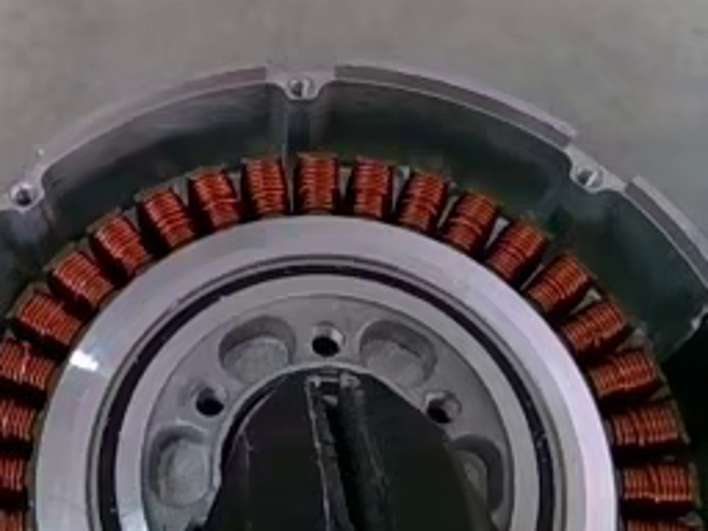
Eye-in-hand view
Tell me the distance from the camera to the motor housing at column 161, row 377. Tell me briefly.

It's roughly 10.9 centimeters from the lens.

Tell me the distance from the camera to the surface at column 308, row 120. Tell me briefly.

It's roughly 12.4 centimeters from the lens.

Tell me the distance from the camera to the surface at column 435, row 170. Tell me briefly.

It's roughly 12.7 centimeters from the lens.

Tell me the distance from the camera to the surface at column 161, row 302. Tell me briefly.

It's roughly 11.2 centimeters from the lens.

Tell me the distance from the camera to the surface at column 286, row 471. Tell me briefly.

It's roughly 7.7 centimeters from the lens.

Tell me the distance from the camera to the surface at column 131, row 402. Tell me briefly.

It's roughly 10.7 centimeters from the lens.

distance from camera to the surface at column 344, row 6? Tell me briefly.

That's 15.8 centimeters.

